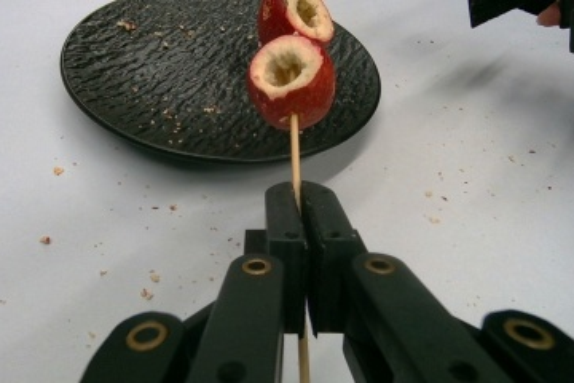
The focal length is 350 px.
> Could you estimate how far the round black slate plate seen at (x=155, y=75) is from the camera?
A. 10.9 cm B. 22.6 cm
B
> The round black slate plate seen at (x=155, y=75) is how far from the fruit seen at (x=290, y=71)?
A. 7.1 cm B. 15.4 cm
B
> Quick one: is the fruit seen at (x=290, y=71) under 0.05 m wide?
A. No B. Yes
B
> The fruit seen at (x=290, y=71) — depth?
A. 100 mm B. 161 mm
A
